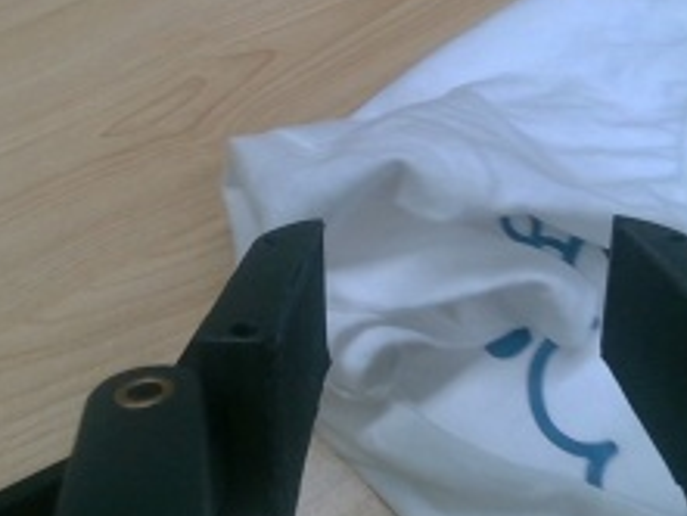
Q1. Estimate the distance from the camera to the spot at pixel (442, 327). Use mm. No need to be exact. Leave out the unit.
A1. 169

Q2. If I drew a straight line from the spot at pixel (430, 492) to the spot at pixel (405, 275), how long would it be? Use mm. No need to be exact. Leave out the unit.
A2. 51

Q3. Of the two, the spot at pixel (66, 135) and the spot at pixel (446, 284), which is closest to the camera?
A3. spot at pixel (446, 284)

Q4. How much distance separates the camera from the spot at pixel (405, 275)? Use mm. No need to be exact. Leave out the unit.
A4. 166

